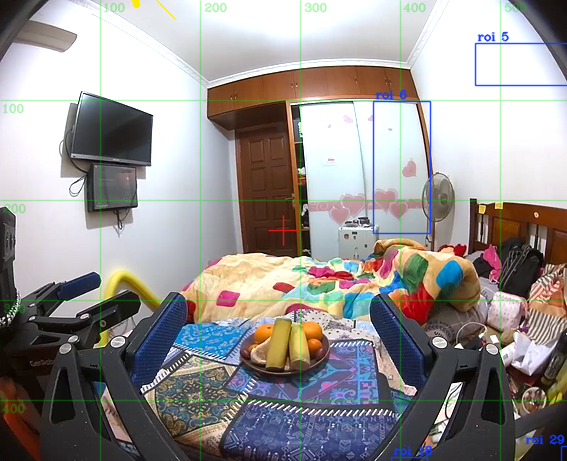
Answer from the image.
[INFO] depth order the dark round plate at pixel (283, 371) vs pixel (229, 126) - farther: pixel (229, 126)
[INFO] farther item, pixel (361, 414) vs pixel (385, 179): pixel (385, 179)
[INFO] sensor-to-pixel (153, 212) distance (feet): 5.1
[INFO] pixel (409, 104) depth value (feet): 5.9
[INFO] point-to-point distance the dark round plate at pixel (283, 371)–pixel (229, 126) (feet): 10.0
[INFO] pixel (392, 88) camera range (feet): 5.9
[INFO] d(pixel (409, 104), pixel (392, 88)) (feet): 0.8
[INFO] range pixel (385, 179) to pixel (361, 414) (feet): 7.2
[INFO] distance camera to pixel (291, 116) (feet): 7.0
